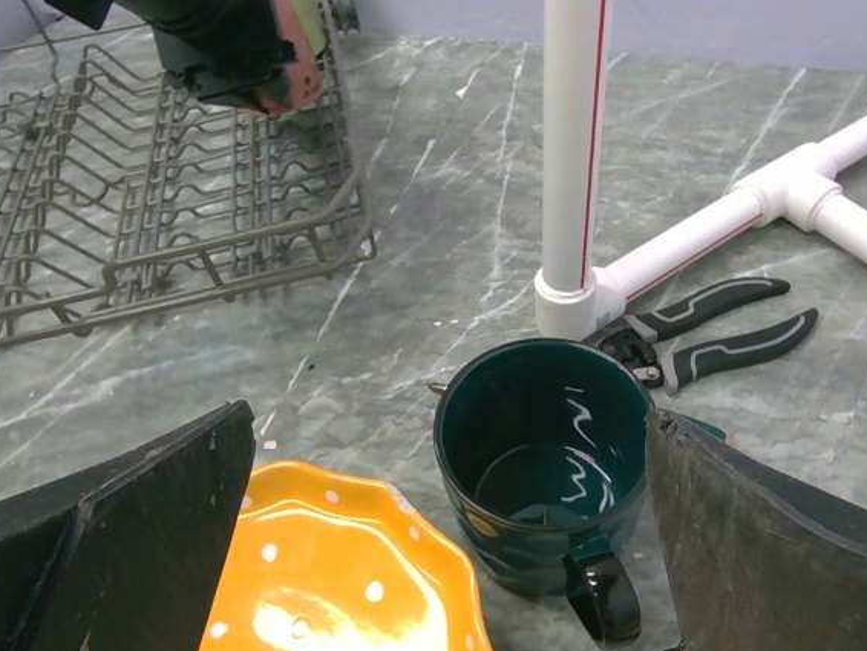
- Which vertical edge of the frame is the closest one to the upright white plastic pipe near (575, 126), right or left?
- right
- Suppose the image is rotated 180 degrees. Which of the dark teal glossy mug near (546, 464) or the upright white plastic pipe near (575, 126) would end up nearer the bottom edge?
- the upright white plastic pipe
- If only the left half of the picture were kept, would the upright white plastic pipe near (575, 126) be cropped out?
- yes
